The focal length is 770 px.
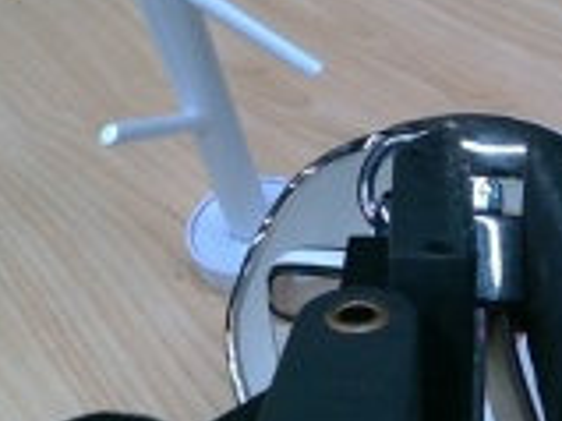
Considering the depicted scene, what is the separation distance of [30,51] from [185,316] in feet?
0.826

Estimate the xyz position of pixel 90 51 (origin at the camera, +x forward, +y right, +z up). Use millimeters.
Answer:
(500, -114, 99)

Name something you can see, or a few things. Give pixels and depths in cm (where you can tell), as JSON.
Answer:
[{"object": "white stand", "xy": [160, 15], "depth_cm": 26.6}, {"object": "chrome mug", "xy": [266, 281]}]

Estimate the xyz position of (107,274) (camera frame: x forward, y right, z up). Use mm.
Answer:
(371, -76, -28)

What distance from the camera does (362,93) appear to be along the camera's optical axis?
41.5 cm

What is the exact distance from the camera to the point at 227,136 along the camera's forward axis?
30.5cm

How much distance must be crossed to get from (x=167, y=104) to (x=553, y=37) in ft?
0.719

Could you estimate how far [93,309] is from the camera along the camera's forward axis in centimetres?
35.9

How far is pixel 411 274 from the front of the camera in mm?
78

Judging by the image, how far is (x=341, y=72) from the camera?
0.431 meters

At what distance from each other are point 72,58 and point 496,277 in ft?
1.453

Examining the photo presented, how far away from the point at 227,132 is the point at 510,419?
8.86 inches

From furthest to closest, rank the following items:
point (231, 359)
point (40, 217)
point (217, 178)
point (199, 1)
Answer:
point (40, 217) → point (217, 178) → point (199, 1) → point (231, 359)

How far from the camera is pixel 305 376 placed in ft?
0.215

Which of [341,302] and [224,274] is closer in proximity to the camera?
[341,302]

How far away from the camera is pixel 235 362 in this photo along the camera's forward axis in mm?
219

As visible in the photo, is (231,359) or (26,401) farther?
(26,401)

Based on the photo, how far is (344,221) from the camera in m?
0.241
